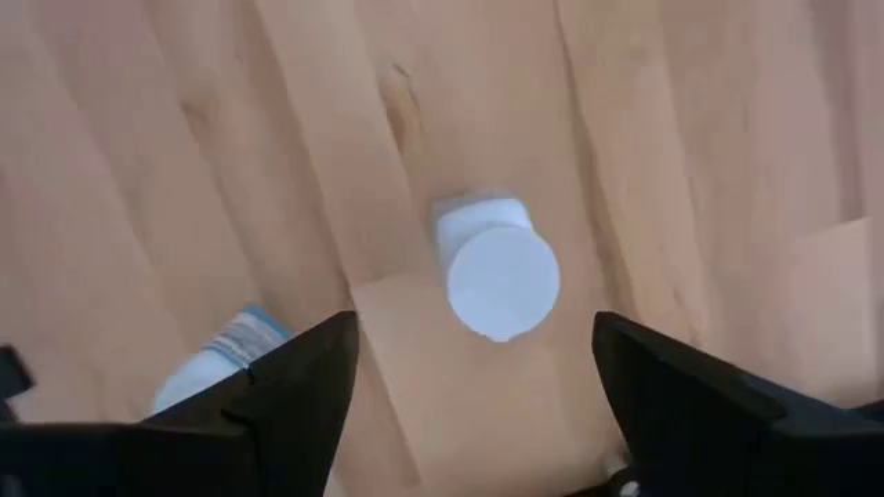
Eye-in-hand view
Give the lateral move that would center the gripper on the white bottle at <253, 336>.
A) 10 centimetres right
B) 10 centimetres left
B

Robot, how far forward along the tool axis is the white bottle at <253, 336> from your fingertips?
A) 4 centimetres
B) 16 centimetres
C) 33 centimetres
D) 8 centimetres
D

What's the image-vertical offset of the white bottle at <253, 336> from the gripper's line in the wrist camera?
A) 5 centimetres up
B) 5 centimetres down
B

